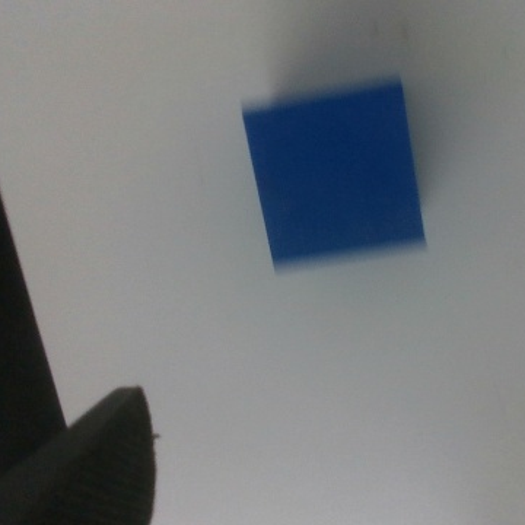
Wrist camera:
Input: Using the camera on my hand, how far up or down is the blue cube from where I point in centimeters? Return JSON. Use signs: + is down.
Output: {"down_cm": -3.2}
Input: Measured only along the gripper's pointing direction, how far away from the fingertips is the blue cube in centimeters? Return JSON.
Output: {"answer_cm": 9.7}
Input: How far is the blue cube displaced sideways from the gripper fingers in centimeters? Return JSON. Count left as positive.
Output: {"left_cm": 0.7}
